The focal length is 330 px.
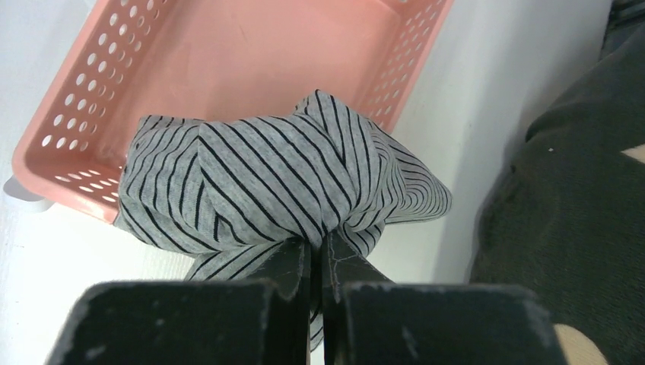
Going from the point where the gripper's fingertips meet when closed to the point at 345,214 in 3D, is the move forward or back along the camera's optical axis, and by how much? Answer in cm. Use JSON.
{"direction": "back", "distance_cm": 3.3}

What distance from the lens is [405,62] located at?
27.7 centimetres

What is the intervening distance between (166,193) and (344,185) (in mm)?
64

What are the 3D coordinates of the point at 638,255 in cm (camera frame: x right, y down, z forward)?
(20.0, 4.6, 20.6)

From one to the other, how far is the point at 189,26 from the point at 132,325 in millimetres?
310

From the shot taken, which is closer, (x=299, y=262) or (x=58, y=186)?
(x=299, y=262)

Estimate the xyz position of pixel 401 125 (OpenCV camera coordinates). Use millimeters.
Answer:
(85, -61, 346)

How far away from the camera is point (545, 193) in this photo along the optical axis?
0.279 meters

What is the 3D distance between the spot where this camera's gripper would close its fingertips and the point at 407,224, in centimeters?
22.8

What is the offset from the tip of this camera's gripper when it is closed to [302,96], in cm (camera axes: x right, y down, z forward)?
(-1.6, -10.0, 16.5)

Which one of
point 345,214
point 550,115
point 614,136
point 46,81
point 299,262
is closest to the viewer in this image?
point 299,262

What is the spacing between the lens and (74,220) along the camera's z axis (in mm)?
273

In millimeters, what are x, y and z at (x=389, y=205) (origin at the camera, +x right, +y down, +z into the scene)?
(29, 9, 138)

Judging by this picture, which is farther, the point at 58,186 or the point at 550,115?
the point at 550,115

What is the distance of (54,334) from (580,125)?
1.559ft

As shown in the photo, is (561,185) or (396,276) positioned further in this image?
(396,276)

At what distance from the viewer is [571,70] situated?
0.401 m

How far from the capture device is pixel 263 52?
30.3cm

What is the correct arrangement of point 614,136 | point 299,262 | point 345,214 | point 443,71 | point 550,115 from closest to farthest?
point 299,262 → point 345,214 → point 614,136 → point 550,115 → point 443,71

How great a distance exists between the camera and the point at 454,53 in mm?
358

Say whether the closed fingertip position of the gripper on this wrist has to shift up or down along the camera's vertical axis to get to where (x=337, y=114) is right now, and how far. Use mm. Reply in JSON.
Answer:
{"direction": "up", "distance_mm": 44}

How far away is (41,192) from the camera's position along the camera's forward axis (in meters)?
0.196

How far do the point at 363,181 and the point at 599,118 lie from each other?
0.253 metres

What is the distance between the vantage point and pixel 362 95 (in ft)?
1.081

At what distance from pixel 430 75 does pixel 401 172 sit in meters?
0.242

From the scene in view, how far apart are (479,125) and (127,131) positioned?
0.357 metres

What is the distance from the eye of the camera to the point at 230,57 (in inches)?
11.63
